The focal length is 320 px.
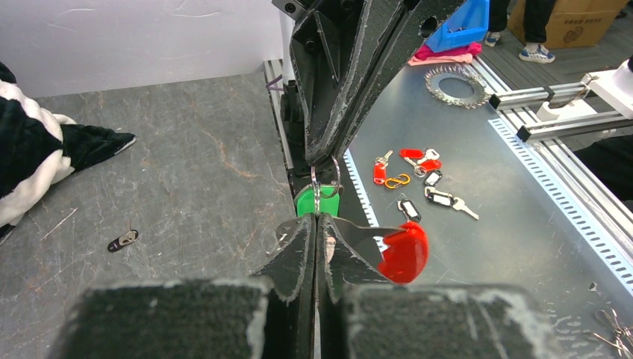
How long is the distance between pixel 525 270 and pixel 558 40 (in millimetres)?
2698

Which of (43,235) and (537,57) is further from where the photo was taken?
(537,57)

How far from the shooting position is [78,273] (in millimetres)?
482

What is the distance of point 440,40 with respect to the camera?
81.4 cm

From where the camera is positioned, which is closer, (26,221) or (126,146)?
(26,221)

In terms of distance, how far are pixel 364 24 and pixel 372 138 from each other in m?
0.550

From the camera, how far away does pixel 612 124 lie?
0.709m

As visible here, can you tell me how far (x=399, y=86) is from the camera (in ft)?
2.613

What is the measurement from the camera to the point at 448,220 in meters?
0.557

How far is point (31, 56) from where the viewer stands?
0.701m

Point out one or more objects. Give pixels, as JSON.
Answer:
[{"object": "short green key", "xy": [317, 203]}, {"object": "thin wire keyring", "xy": [327, 181]}]

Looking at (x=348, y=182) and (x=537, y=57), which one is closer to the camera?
(x=348, y=182)

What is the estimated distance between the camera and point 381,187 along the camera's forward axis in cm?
59.9

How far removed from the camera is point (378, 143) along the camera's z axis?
67.1cm

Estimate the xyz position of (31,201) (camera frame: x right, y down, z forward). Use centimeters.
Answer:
(-47.0, 3.4, 51.9)

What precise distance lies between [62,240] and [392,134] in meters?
0.625

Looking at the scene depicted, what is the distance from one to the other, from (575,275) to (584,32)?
9.077 ft

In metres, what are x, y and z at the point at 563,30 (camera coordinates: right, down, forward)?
(1.782, -1.108, 2.358)
